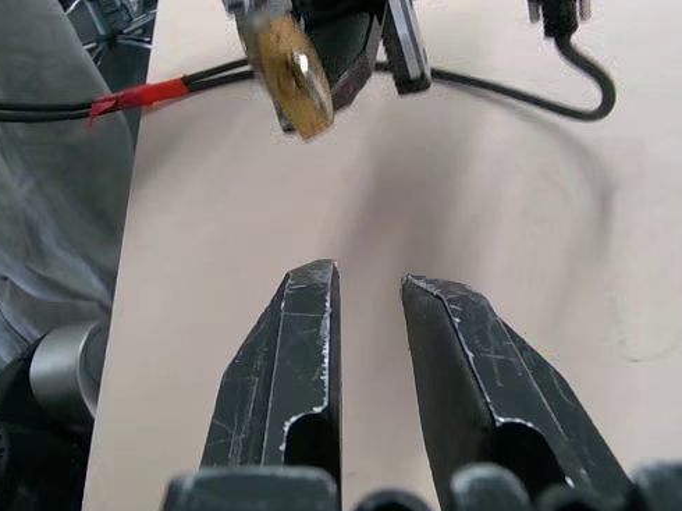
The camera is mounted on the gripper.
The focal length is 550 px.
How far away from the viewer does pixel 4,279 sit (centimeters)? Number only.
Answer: 62.1
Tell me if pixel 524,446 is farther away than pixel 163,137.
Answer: No
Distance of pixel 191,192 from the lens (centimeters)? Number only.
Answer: 29.7
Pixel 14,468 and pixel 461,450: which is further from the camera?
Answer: pixel 14,468
